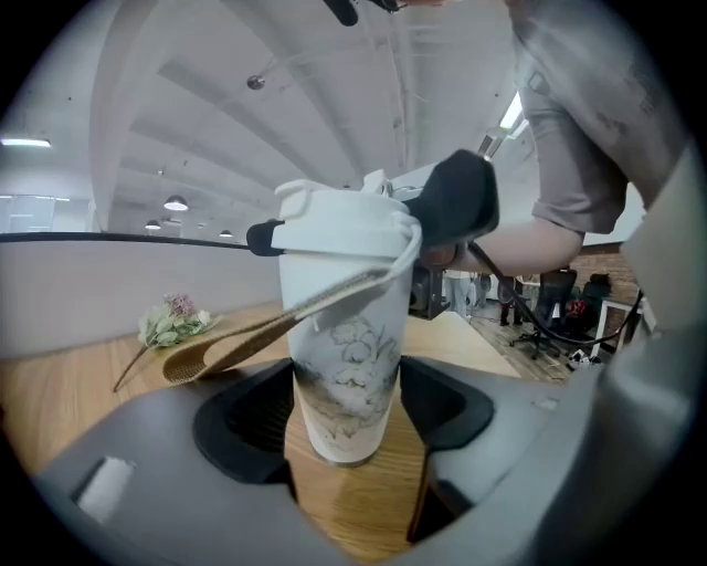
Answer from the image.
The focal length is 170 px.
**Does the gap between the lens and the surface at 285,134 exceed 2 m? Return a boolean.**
true

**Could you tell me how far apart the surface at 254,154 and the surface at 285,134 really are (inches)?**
41.7 in

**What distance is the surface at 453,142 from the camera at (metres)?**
2.469 m

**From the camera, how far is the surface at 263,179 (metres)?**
4.434 m

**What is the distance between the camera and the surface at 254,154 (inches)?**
125.5 in

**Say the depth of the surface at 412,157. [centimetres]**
303.7 cm

